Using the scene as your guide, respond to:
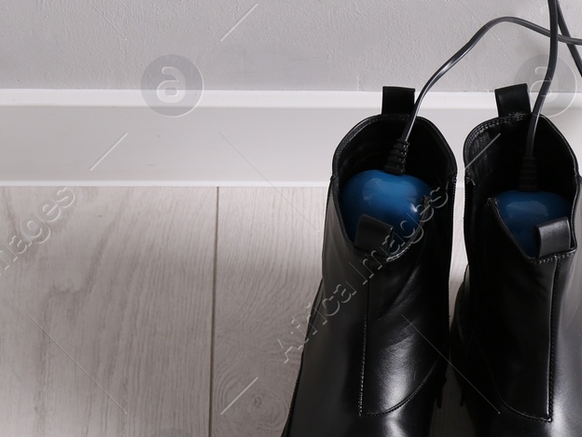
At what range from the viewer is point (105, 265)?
1.02m

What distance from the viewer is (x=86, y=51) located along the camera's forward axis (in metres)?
0.97

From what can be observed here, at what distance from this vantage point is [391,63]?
96 cm

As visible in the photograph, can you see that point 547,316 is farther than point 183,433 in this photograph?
No

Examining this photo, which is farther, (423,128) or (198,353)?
(198,353)

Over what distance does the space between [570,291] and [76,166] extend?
1.70ft

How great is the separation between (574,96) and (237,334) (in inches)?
14.5

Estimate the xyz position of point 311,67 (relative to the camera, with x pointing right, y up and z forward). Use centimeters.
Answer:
(2, 13, 97)

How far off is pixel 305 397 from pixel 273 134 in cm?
28

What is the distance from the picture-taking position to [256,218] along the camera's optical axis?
3.44 ft

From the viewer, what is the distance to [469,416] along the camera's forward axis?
2.94 feet

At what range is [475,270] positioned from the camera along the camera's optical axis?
0.82 m

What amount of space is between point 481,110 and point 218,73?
0.24 meters

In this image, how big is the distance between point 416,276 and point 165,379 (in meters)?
0.28

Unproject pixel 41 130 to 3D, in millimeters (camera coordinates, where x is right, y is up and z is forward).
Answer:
(-226, 79, 1016)

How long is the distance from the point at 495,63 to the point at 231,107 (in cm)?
24

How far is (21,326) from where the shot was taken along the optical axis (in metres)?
0.98

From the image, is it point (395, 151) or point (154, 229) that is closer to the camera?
point (395, 151)

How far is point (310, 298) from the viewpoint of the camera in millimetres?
992

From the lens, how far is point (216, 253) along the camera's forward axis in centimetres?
102

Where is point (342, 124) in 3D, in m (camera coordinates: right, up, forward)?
(0.05, 0.08, 0.99)
